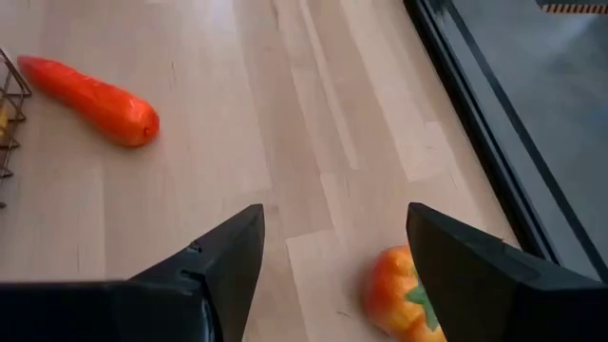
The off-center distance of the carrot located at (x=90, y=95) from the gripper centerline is 7.6 in to the left.
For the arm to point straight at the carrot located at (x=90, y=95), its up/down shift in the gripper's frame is 1.0 in up.
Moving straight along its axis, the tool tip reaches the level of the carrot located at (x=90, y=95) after 6.7 in.
